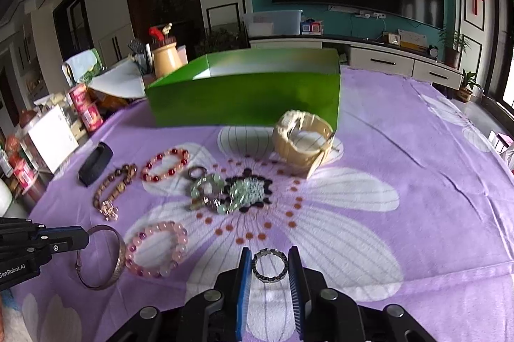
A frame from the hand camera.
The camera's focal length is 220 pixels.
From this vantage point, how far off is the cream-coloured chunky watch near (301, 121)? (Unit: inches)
Roughly 8.8in.

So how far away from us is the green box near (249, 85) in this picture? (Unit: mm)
About 229mm from the camera.

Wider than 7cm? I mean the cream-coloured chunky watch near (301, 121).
Nope.

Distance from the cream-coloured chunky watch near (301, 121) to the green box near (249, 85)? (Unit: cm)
It comes to 7.4cm.

